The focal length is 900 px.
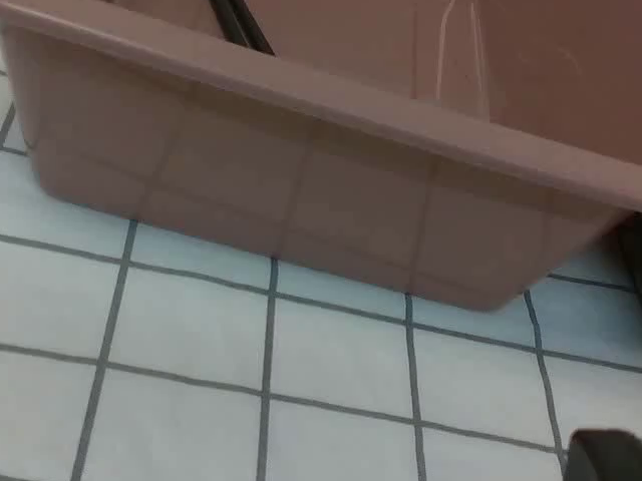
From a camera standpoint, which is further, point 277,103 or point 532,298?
point 532,298

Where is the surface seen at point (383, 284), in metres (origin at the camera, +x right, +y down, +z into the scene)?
(0.021, 0.015, 0.308)

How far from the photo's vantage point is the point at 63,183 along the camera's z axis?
11.16 inches

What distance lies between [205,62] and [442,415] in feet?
0.440

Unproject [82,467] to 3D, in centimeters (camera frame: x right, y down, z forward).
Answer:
(-6.2, 5.9, 23.4)

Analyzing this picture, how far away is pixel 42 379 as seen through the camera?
0.248 m

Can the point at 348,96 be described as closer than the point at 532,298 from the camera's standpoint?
Yes

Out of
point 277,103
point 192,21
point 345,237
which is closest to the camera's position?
point 277,103

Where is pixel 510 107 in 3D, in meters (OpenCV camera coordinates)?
(0.082, -0.058, 0.400)

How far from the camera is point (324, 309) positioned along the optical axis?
11.84 inches

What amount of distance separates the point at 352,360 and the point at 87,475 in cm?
9.3

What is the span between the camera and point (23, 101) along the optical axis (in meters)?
0.256

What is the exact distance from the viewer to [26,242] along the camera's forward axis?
0.918 feet

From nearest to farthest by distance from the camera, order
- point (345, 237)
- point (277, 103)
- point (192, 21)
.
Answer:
point (277, 103) → point (345, 237) → point (192, 21)

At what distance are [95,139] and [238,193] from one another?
45mm

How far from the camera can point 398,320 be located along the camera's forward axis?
0.307 metres

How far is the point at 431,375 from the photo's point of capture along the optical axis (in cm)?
29.4

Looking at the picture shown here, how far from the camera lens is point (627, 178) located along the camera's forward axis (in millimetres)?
241

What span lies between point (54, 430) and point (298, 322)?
3.41 inches

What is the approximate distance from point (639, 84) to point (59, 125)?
0.188 m

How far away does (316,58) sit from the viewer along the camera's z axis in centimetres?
40.9

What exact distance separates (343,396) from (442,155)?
86 mm
